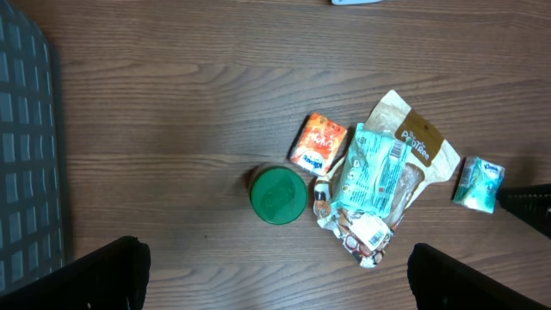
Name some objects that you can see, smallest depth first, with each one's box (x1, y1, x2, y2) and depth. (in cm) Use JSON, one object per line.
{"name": "gray plastic basket", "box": [0, 1, 68, 295], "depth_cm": 27.7}
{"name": "green lid jar", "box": [250, 164, 308, 225], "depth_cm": 31.8}
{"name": "light blue packet", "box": [331, 123, 412, 218], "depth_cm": 37.1}
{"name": "orange and white box", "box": [289, 113, 347, 177], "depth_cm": 37.6}
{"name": "brown and white snack bag", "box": [313, 90, 460, 268], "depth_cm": 40.1}
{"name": "small teal packet", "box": [454, 157, 505, 214], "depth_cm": 41.1}

